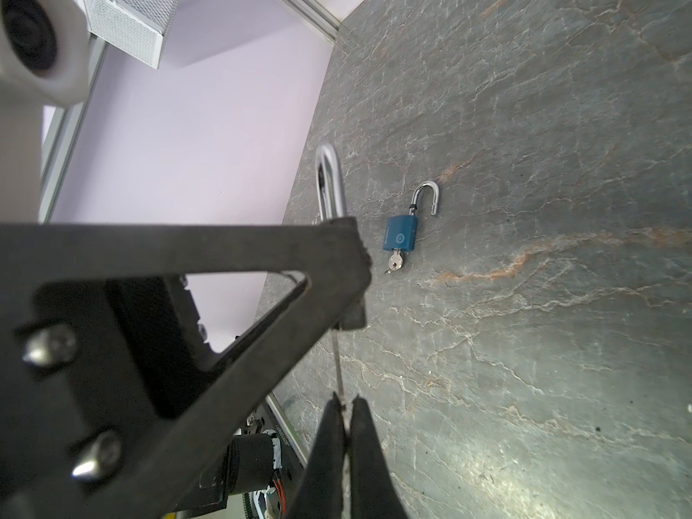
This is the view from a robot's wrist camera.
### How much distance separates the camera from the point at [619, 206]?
approximately 17.9 centimetres

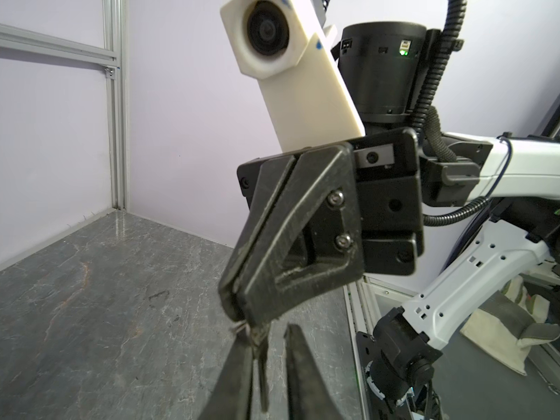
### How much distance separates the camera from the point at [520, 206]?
approximately 34.7 centimetres

